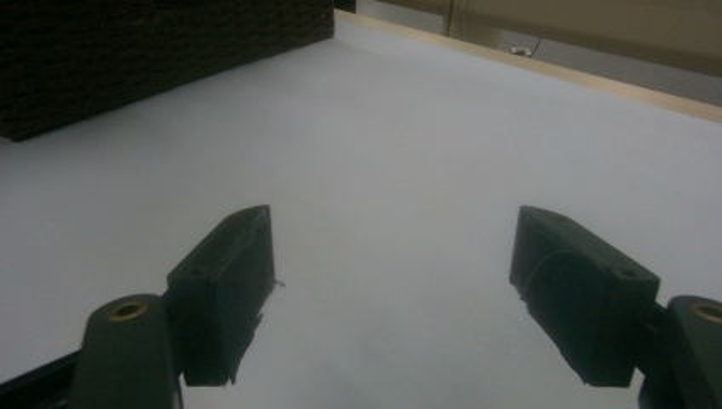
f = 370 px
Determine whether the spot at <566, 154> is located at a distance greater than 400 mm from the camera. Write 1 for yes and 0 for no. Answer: 0
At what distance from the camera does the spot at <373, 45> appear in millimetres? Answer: 485 mm
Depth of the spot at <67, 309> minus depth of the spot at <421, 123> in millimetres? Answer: -142 mm
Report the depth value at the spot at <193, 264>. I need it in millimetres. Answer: 71 mm
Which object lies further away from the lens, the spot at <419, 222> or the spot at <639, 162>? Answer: The spot at <639, 162>
